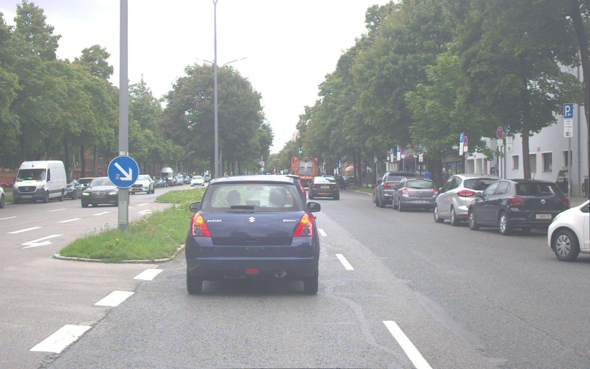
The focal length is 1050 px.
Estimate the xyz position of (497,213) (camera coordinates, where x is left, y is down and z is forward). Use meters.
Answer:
(-5.43, 0.88, 28.07)

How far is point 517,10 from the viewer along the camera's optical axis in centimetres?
2765

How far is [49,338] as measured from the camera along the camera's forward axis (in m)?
9.60

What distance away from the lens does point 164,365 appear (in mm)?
8508

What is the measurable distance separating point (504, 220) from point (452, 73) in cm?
1973

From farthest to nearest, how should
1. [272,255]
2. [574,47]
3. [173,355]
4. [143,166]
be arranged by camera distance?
[574,47]
[143,166]
[272,255]
[173,355]

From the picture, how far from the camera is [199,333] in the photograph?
10181mm

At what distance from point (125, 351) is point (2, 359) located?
3.56ft

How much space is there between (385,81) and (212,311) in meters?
41.9

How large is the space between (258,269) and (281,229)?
0.54 meters

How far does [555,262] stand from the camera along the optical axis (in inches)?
747

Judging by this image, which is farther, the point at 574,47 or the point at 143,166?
the point at 574,47

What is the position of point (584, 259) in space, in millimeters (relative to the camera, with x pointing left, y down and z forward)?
(-5171, 1387, 18718)

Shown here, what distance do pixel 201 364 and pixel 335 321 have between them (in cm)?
275

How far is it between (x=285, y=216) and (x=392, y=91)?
44316mm

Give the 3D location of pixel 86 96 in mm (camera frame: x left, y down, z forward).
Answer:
(15440, -6288, 78810)

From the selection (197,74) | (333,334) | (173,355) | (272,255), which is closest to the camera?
(173,355)

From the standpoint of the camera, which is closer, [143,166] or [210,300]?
[210,300]

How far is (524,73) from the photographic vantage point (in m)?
33.1

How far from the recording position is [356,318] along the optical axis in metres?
11.3

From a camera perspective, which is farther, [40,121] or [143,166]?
[40,121]

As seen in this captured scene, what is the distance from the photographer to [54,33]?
232 feet

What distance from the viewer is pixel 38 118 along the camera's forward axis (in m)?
64.5
